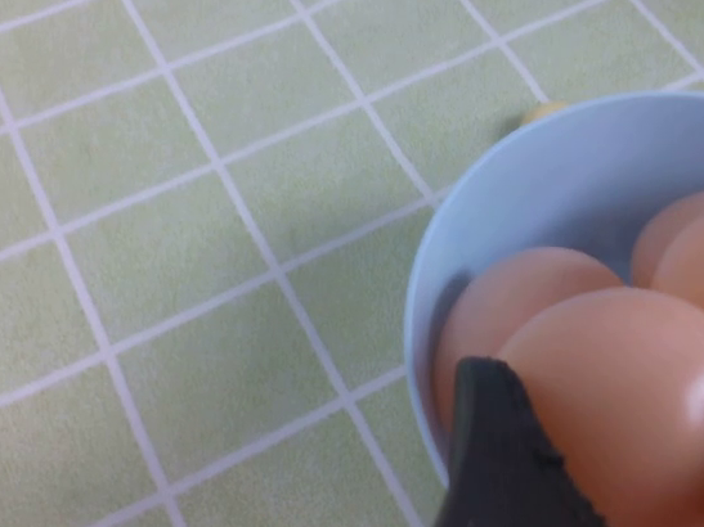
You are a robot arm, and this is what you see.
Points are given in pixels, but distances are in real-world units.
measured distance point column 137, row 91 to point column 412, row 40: 94 millimetres
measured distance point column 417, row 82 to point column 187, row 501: 149 millimetres
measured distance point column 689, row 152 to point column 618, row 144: 15 millimetres
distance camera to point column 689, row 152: 179 millimetres
